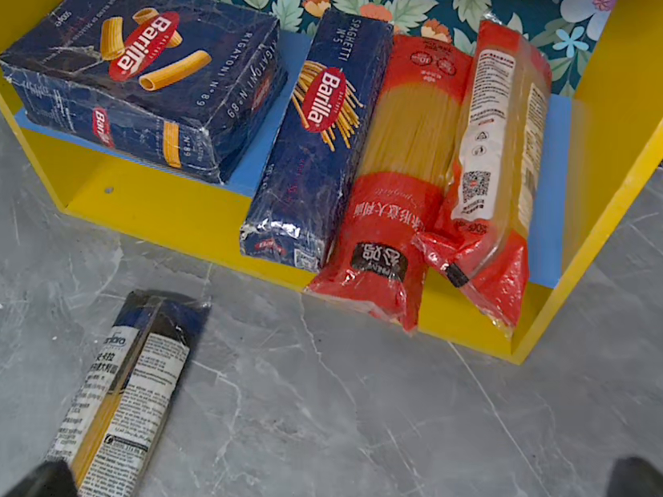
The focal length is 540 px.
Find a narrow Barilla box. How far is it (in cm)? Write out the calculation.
Location: (317, 139)
Edge pixels: (281, 126), (362, 156)
Apparent size = √((362 - 281)² + (156 - 126)²) = 86 px
True size ≈ 6.9 cm
Depth = focal length · true size / apparent size = 540 · 6.9 / 86 = 43.3 cm
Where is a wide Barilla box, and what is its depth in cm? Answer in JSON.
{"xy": [142, 70], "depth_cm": 43.7}
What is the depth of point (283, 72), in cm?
50.4
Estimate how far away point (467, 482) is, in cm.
44.8
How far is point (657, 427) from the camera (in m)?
0.481
